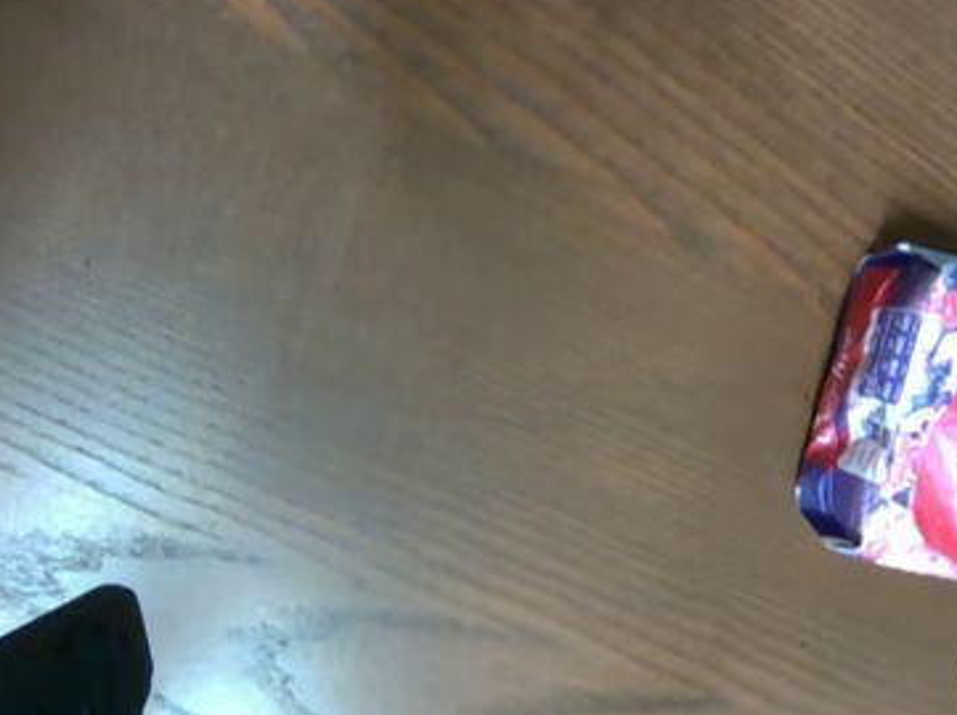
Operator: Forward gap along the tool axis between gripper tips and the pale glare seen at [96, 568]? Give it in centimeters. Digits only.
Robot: 16.9
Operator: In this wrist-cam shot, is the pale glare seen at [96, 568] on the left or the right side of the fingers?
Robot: left
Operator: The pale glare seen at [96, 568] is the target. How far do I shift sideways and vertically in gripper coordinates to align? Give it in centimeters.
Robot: 16.4 left / 14.0 down
